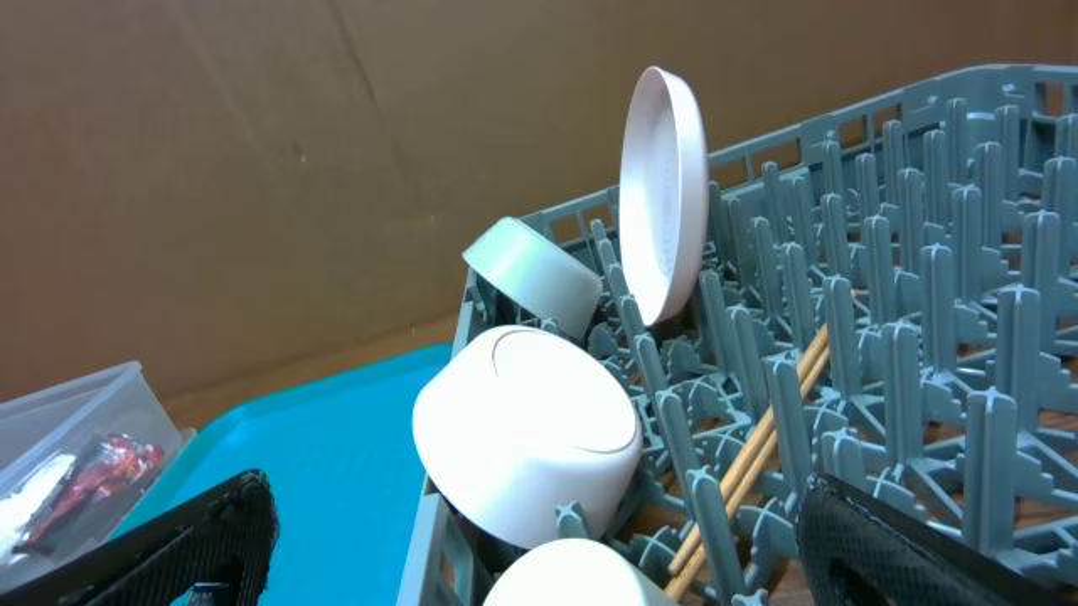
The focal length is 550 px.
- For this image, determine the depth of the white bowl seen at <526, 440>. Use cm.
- Around 23.2 cm.
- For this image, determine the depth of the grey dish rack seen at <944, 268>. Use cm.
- Around 28.9 cm.
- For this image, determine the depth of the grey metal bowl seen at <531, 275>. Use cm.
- Around 39.3 cm.
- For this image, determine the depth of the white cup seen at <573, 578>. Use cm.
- Around 16.1 cm.
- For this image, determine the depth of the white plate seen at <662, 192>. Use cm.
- Around 43.9 cm.
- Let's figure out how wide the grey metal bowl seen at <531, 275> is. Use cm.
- 5.3 cm wide.
